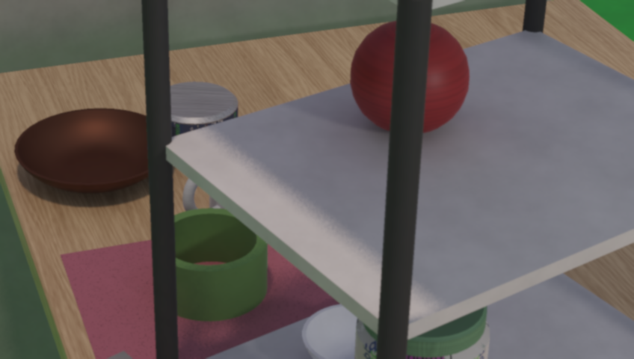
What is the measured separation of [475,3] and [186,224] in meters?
0.71

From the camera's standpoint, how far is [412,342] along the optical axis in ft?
2.70

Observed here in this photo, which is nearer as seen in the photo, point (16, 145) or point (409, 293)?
point (409, 293)

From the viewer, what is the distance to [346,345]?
1.06 meters

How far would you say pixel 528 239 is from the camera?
837 millimetres

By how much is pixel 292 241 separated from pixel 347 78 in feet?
2.21

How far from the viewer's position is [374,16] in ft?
5.55

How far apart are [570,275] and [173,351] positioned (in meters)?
0.36

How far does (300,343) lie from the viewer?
1066mm

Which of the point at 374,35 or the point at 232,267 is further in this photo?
the point at 232,267

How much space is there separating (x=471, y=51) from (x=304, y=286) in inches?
9.54

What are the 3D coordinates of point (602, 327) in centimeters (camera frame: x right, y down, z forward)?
(22.5, 11.6, 109.5)

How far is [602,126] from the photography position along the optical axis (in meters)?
0.96

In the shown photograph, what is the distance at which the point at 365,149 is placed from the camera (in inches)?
36.53

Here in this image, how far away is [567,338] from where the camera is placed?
1081 millimetres

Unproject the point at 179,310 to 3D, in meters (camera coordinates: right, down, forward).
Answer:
(-0.110, 0.104, 1.107)
